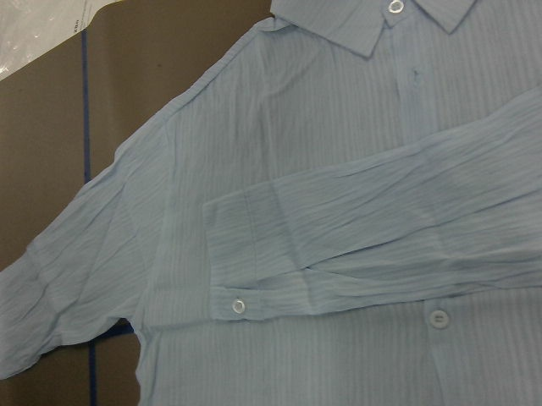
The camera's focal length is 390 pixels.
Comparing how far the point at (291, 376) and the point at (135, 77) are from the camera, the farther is the point at (135, 77).
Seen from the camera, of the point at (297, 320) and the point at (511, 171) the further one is the point at (297, 320).
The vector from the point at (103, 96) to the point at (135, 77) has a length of 5.2 cm.
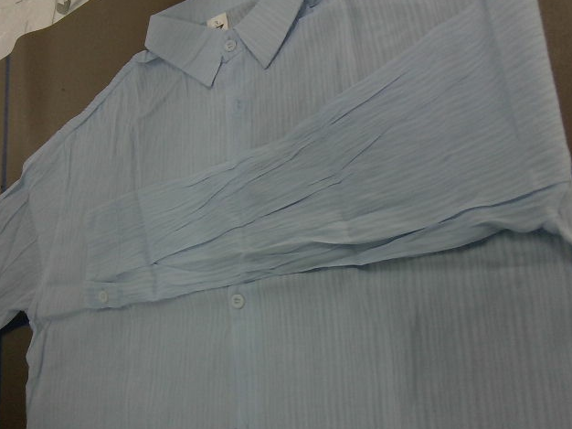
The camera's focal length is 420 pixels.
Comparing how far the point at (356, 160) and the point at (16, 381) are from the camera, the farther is the point at (16, 381).
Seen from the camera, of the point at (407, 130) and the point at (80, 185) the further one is the point at (80, 185).
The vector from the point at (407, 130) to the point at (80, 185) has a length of 37.8 cm.
